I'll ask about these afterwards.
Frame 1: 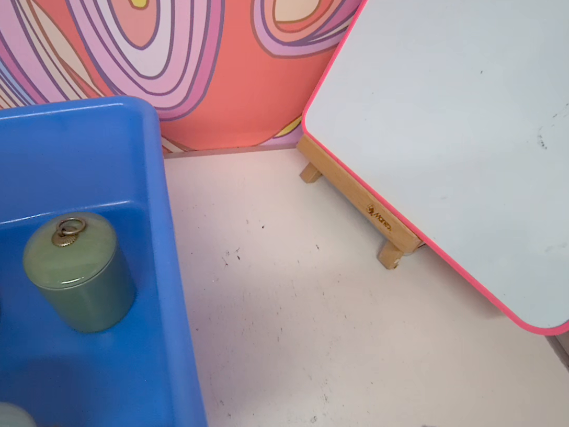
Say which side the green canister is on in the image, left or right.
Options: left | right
left
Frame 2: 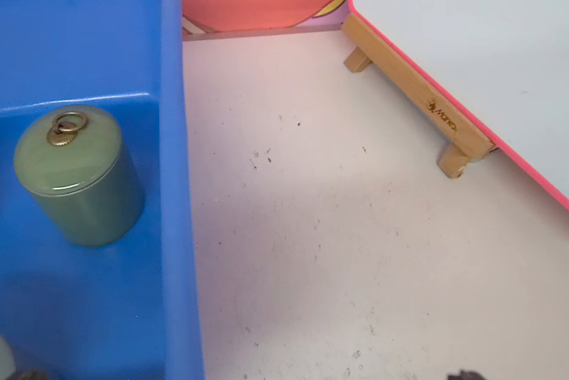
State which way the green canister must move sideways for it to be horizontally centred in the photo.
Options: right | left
right
